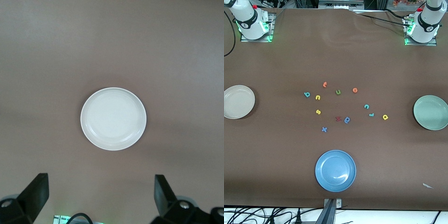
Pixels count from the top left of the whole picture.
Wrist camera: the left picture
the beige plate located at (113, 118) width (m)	0.202
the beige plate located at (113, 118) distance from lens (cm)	56.3
